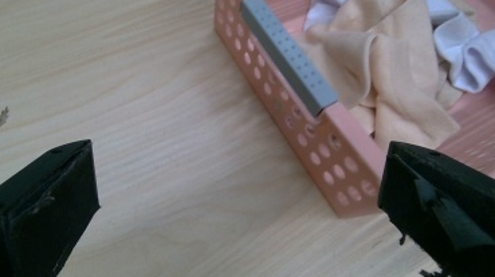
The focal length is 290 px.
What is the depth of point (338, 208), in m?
0.195
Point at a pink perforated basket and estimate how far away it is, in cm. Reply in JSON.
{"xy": [337, 151], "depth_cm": 16.7}
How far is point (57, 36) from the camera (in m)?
0.250
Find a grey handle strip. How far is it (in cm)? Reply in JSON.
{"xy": [318, 95], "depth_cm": 14.2}
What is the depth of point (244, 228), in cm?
19.6
